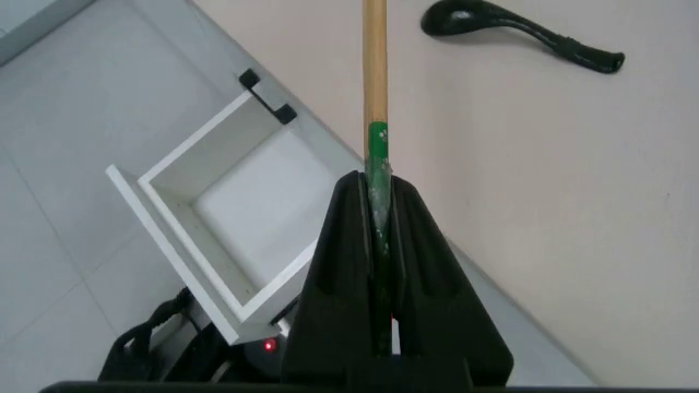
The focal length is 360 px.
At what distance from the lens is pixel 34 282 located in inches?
48.35

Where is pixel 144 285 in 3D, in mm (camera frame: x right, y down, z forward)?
(-660, 296, 1167)

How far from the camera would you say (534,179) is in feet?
1.026

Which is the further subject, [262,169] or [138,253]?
[138,253]

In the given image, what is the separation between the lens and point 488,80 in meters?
0.351

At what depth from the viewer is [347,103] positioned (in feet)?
1.137

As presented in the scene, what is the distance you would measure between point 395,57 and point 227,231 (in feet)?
1.768

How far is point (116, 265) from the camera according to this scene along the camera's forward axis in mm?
1200

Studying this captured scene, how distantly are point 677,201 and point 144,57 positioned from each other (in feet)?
5.500

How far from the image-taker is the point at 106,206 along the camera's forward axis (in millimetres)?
1269

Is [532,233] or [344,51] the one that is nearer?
[532,233]

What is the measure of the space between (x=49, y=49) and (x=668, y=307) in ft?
6.776

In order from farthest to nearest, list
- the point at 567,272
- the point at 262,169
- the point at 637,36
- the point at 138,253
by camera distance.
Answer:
the point at 138,253 → the point at 262,169 → the point at 637,36 → the point at 567,272

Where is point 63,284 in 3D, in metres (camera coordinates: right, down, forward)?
(-0.960, 0.303, 1.209)

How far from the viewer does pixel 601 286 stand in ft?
0.916

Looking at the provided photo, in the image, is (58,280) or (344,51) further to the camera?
(58,280)

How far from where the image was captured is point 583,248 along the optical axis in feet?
0.953

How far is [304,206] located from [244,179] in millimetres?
154

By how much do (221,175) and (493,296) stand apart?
0.625 m

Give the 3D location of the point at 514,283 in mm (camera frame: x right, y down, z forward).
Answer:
(134, 70, 282)

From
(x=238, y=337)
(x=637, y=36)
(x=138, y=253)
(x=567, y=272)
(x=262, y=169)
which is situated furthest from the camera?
(x=138, y=253)

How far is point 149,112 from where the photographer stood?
1.357 meters

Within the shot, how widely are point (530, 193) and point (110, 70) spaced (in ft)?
5.468
